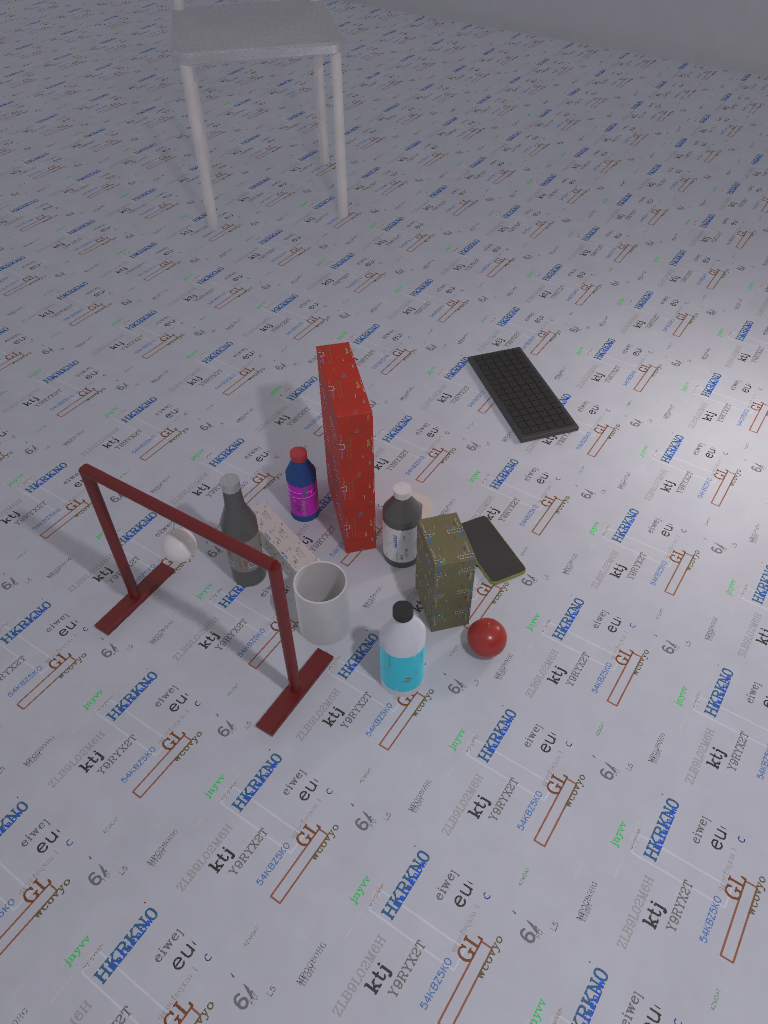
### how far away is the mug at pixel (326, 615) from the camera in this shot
1.22 m or so.

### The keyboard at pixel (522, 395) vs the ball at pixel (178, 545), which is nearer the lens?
That's the ball.

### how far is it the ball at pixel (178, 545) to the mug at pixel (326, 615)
Roughly 0.26 m.

